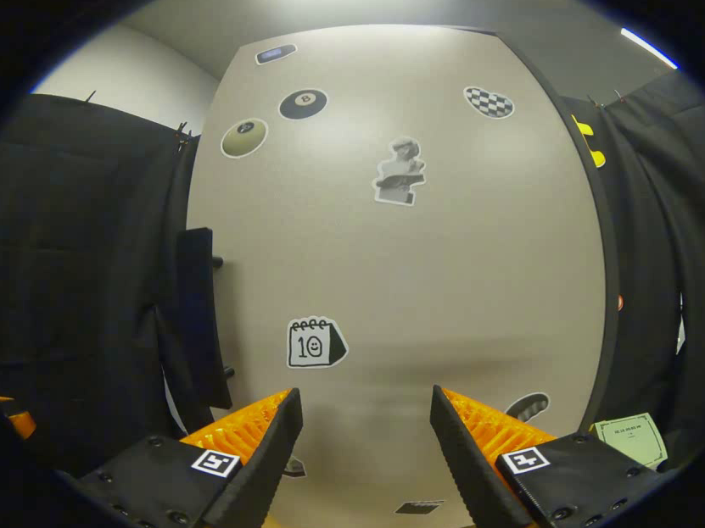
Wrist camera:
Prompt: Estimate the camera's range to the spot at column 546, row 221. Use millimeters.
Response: Around 172mm.

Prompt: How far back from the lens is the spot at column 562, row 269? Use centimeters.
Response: That's 16.7cm.

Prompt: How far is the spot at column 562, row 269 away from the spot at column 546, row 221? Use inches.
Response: approx 1.8in

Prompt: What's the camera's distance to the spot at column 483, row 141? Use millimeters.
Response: Depth: 182mm.

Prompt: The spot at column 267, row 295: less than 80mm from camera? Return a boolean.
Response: False

